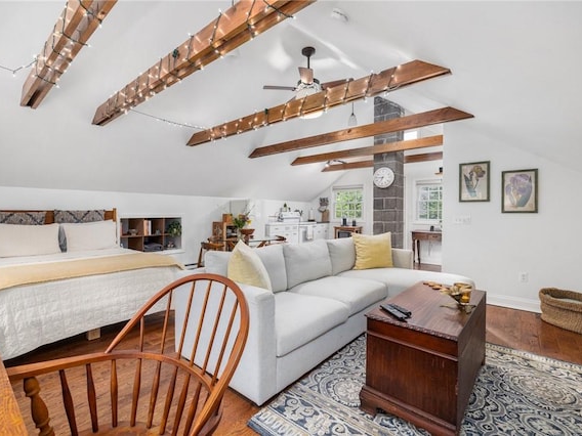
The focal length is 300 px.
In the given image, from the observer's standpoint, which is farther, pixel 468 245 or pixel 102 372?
pixel 468 245

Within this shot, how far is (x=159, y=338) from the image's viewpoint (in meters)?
2.72

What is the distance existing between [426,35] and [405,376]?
2.08 meters

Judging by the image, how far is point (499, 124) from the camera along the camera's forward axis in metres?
3.11

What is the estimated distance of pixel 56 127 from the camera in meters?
3.43

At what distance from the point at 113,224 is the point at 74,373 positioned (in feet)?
7.92

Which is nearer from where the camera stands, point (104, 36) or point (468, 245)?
point (104, 36)

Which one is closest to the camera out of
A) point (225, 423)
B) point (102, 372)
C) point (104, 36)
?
point (225, 423)

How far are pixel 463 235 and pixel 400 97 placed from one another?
234cm

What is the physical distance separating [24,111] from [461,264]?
18.0 feet

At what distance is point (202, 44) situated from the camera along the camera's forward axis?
2.11m

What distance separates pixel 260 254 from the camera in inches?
102

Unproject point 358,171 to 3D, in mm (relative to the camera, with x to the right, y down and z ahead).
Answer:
(1797, -1254, 8034)

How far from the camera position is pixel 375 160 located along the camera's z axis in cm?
596

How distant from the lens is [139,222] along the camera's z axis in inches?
198

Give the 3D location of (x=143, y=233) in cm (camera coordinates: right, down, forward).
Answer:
(-251, 27, 497)

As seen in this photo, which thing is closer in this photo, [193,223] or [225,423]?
[225,423]

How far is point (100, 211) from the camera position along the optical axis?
14.4 ft

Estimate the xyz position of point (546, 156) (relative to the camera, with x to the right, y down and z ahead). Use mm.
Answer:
(2817, -683, 3343)

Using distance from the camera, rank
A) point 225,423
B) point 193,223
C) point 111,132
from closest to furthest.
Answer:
point 225,423
point 111,132
point 193,223

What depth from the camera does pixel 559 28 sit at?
55.9 inches

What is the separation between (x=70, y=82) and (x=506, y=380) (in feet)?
15.2

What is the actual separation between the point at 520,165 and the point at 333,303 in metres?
3.02
